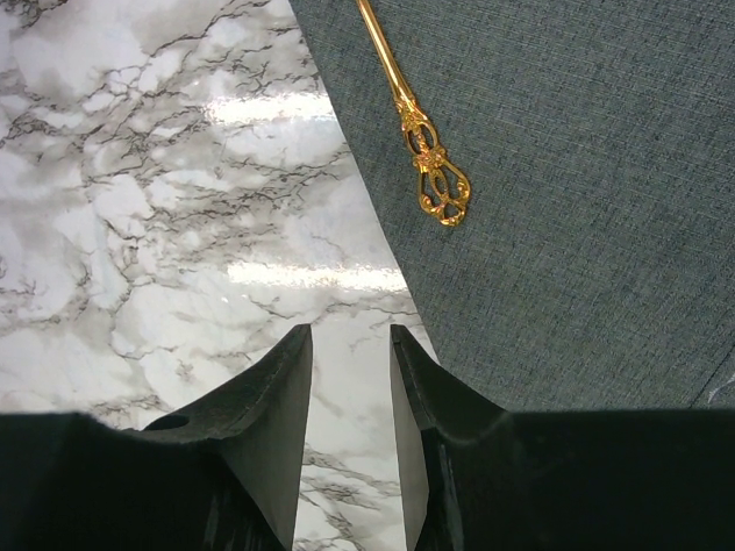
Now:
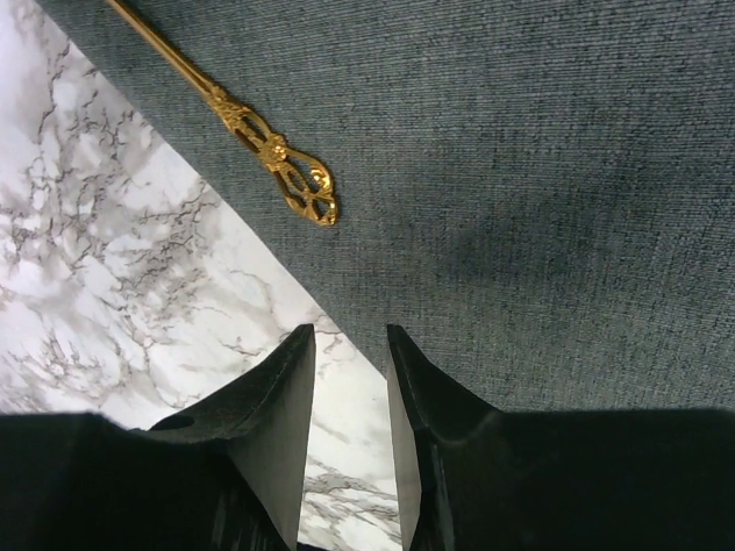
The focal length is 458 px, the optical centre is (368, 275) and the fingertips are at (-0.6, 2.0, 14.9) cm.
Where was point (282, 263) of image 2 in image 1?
[391, 242]
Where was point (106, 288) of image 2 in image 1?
[125, 213]
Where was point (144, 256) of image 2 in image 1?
[212, 196]
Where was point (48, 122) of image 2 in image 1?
[182, 44]
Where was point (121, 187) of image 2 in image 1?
[233, 129]
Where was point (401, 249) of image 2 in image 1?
[496, 259]
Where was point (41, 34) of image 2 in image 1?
out of view
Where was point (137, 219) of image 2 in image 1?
[231, 161]
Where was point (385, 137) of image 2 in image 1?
[528, 181]
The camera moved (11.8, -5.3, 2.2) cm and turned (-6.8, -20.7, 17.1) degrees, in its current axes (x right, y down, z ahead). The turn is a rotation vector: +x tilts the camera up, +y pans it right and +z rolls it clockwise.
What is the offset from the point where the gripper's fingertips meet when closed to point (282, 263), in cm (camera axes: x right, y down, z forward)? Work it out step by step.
In image 1: (391, 242)
Lens distortion: small
Corrected for the turn = (391, 242) rotated by (6.8, 20.7, -17.1) degrees = (546, 149)
Shift in x = 546 - 282 = 264 px
Pixels from centre = 546 - 368 = 178 px
Depth = (focal length × move right - pixels from centre × move ahead) / shift = (458 × 11.8 - 178 × 2.2) / 264 = (5404.4 - 391.6) / 264 = 5012.8 / 264 = 19.0 cm
Right of the camera = (x - centre x) × depth / focal length = (282 - 368) × 19.0 / 458 = -3.6 cm
Down from the camera = (y - centre y) × depth / focal length = (263 - 275) × 19.0 / 458 = -0.5 cm
Offset = (right, down, depth) - fingertips = (-3.6, -0.5, 19.0) - (-0.6, 2.0, 14.9) = (-3.0, -2.5, 4.1) cm
If I closed now, would that point be between the fingertips? no
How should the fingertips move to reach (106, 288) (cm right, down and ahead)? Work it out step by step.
In image 1: (125, 213)
Lens distortion: small
Corrected for the turn = (125, 213) rotated by (6.8, 20.7, -17.1) degrees = (292, 212)
Shift in x = 292 - 106 = 186 px
Pixels from centre = 292 - 368 = -76 px
Depth = (focal length × move right - pixels from centre × move ahead) / shift = (458 × 11.8 - (-76) × 2.2) / 186 = (5404.4 - (-167.2)) / 186 = 5571.6 / 186 = 30.0 cm
Right of the camera ≈ -17.4 cm
Down from the camera ≈ 0.9 cm
Offset = (right, down, depth) - fingertips = (-17.4, 0.9, 30.0) - (-0.6, 2.0, 14.9) = (-16.8, -1.1, 15.1) cm
If I closed now, would that point be between the fingertips? no
